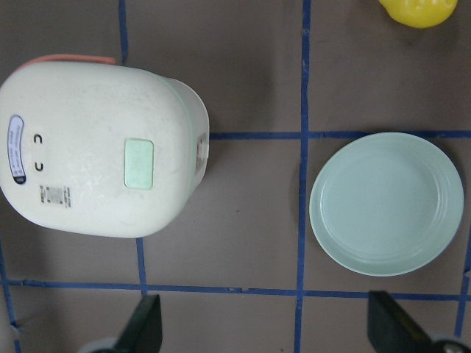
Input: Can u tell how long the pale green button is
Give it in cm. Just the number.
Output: 4
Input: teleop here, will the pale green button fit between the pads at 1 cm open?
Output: Nope.
